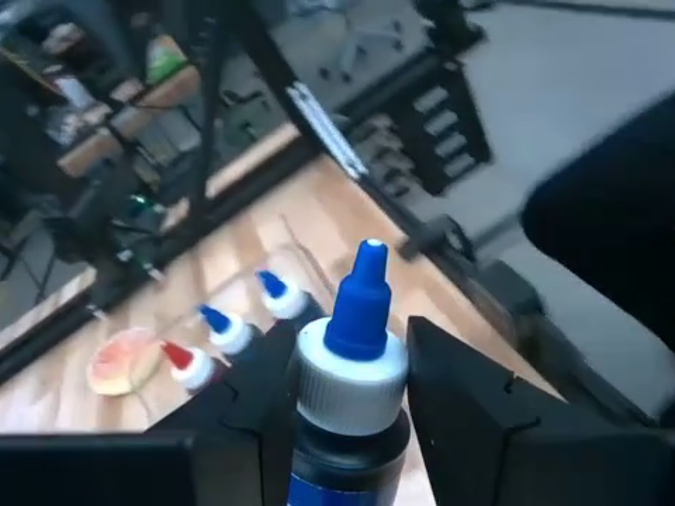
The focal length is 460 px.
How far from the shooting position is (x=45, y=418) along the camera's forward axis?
57.6 cm

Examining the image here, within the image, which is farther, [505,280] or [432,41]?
[432,41]

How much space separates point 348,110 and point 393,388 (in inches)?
24.24

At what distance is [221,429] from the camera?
57mm

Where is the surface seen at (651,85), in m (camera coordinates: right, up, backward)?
(0.993, 0.532, -1.485)

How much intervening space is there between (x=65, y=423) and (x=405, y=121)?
61.1 cm

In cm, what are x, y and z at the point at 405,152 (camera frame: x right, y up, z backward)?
(10.2, 15.2, -69.5)

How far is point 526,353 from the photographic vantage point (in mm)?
317

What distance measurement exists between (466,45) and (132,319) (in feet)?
1.989

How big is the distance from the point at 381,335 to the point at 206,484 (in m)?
0.063

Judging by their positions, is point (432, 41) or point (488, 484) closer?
point (488, 484)

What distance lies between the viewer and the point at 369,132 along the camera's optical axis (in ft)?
2.191

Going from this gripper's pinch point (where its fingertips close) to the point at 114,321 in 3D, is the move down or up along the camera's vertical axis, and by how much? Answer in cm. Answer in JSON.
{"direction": "down", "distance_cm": 8.2}

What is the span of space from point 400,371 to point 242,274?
0.488m

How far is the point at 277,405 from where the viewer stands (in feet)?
0.223

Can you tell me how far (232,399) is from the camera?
65 mm

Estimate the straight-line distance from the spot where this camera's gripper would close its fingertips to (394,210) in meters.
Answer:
0.395

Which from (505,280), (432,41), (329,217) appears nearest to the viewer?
(505,280)

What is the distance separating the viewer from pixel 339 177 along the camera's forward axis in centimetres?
60.3

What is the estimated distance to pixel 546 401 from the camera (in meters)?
0.067

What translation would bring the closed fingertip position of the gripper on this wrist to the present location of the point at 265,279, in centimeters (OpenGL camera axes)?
(-5.7, 0.1, -21.9)

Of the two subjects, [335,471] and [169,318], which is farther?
[169,318]

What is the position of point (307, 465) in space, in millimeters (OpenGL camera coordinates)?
(-7, -47, -100)

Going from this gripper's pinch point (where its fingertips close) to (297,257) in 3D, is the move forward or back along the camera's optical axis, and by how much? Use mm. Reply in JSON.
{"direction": "forward", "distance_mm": 419}

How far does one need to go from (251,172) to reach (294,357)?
65.8cm

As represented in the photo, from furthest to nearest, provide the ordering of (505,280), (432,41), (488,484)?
(432,41)
(505,280)
(488,484)

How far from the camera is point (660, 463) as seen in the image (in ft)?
0.122
